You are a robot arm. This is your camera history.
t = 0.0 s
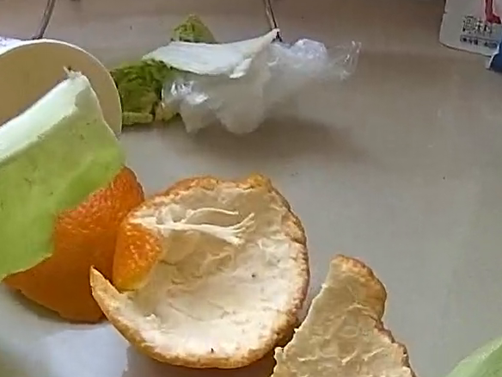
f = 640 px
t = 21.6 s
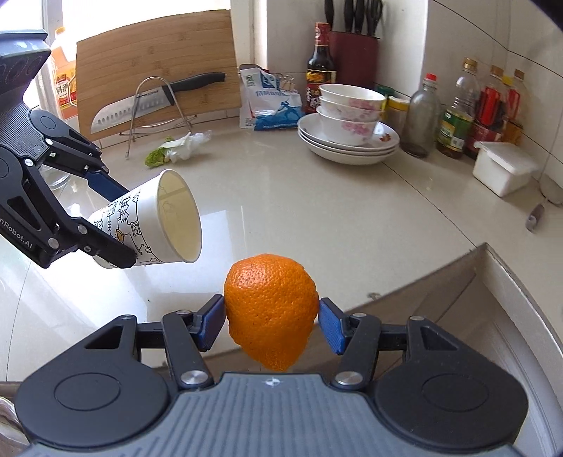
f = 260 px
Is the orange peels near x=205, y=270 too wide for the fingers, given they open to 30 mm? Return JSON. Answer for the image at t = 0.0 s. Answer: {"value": true}
